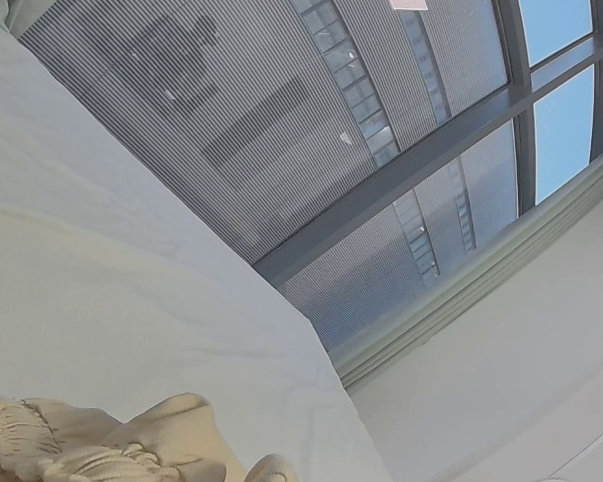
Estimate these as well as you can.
How far from the camera would you say the spot at pixel 188,224 is in m?
0.98 m.

Give me the depth of the spot at pixel 245,98. Give it in m.
1.19 m.

What's the distance from my viewpoint to the spot at pixel 206,114 in m?
1.16 m.

Determine the distance from the spot at pixel 360,247 to the spot at pixel 206,114. Give it in m.
0.92 m.

Please give distance of the spot at pixel 505,288 from the spot at pixel 409,414. Give it in m.
1.08 m.

